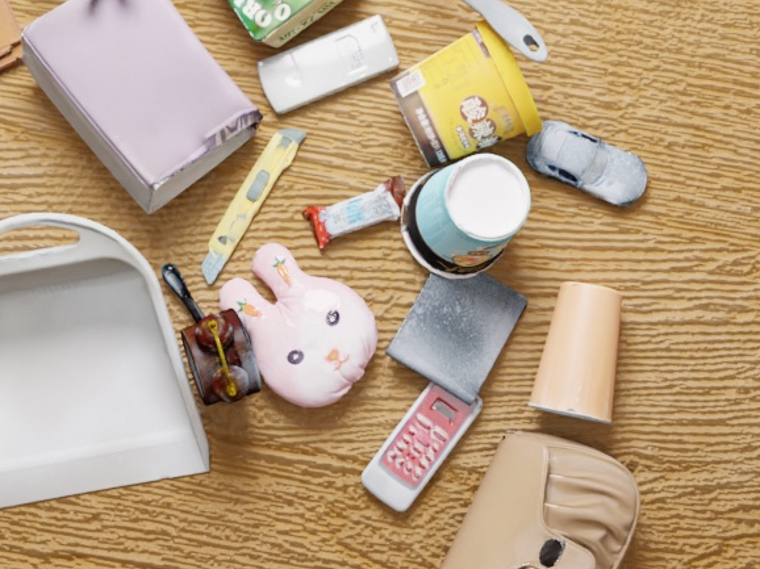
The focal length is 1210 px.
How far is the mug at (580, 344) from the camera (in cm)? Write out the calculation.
Edge pixels: (597, 284), (570, 417)
Physical span across the view ≈ 12.8 cm
Span in pixels = √((597 − 570)² + (417 − 284)²) = 136 px
Depth = focal length × physical span / span in pixels = 1210 × 12.8 / 136 = 113.9 cm
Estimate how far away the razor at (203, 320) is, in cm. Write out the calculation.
Edge pixels: (164, 264), (256, 383)
Physical span across the view ≈ 14.5 cm
Span in pixels = √((256 − 164)² + (383 − 264)²) = 150 px
Depth = focal length × physical span / span in pixels = 1210 × 14.5 / 150 = 117.0 cm
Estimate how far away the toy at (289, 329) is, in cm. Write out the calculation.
Edge pixels: (227, 281), (344, 395)
Physical span across the view ≈ 15.6 cm
Span in pixels = √((344 − 227)² + (395 − 281)²) = 163 px
Depth = focal length × physical span / span in pixels = 1210 × 15.6 / 163 = 115.8 cm
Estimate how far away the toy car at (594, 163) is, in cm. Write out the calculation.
Edge pixels: (529, 138), (645, 188)
Physical span across the view ≈ 12.2 cm
Span in pixels = √((645 − 529)² + (188 − 138)²) = 126 px
Depth = focal length × physical span / span in pixels = 1210 × 12.2 / 126 = 117.2 cm
